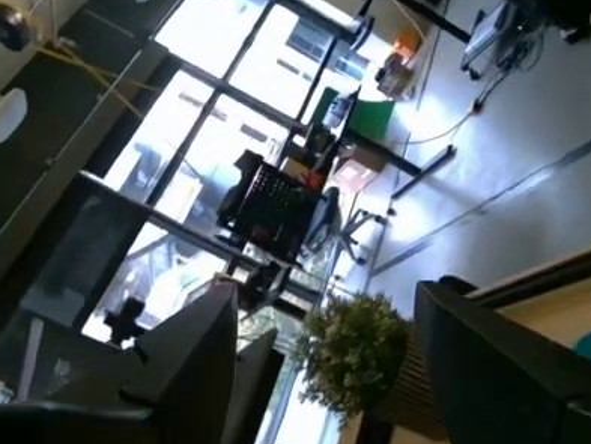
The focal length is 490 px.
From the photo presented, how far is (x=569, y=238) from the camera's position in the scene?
6.382 ft

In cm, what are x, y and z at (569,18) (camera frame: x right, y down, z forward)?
(140.1, -104.2, 249.2)

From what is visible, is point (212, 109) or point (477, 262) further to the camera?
point (212, 109)

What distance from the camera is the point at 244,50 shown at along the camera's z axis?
4.863 m

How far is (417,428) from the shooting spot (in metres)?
0.637

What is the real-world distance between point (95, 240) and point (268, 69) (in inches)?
95.43

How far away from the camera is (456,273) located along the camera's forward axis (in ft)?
8.505

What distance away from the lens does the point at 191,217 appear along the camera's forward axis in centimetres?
408.7

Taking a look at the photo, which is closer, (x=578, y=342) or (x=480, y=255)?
(x=578, y=342)

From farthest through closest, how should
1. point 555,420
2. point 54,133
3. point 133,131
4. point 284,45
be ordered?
point 284,45 → point 133,131 → point 54,133 → point 555,420

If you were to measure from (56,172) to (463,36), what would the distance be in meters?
3.300

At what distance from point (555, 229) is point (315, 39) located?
3.914m

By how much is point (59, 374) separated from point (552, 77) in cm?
273.2

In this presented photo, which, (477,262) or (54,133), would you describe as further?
(54,133)

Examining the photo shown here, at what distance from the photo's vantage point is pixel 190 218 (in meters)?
4.078

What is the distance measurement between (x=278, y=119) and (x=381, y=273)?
1986 mm

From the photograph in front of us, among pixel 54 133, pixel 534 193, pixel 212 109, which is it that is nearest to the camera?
pixel 534 193

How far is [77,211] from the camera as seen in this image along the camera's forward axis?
374.3 cm

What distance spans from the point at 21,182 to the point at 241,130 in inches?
76.02

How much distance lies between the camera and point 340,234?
404.2 cm

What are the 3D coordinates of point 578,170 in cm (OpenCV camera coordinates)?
(120.6, -21.9, 208.9)

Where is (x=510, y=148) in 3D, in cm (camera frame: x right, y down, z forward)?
(118.8, -40.9, 270.6)

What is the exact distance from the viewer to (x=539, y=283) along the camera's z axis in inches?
24.08
